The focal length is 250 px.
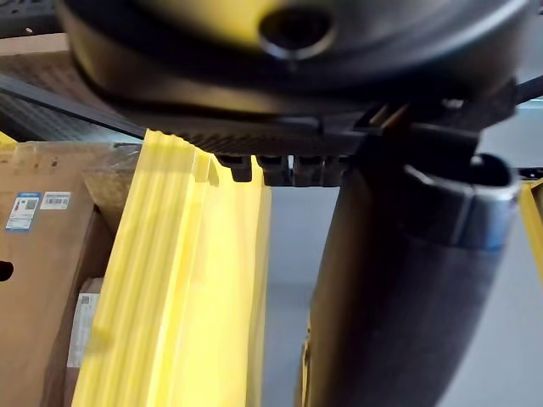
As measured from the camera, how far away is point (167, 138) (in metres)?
0.19

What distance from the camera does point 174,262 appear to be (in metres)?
0.16

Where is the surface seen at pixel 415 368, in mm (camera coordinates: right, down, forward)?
(30, 34, 57)

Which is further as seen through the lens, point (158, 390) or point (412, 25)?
point (158, 390)

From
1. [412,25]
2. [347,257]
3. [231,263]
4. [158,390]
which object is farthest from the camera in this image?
[231,263]

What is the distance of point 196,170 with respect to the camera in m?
0.18

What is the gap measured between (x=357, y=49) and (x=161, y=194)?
0.16m

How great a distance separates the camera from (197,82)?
4.8 cm

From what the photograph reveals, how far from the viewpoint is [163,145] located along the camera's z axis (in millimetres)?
187

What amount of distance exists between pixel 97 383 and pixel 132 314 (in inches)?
1.50

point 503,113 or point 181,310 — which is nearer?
point 503,113

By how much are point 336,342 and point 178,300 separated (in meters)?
0.12

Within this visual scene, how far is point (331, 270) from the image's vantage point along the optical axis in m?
0.07

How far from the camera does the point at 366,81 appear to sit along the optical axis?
0.05 m

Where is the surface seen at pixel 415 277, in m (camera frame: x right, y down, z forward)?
(0.026, 0.012, 0.051)

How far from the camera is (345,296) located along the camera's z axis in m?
0.06

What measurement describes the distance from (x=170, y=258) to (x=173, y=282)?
15mm

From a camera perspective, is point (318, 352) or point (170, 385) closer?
point (318, 352)

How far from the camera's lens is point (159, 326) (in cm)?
14.4

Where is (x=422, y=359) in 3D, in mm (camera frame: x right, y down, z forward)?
(31, 31, 56)

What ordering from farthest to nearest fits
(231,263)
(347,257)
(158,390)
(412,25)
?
(231,263) → (158,390) → (347,257) → (412,25)

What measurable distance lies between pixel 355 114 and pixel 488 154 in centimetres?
2.7

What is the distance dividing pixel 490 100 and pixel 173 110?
0.06 meters
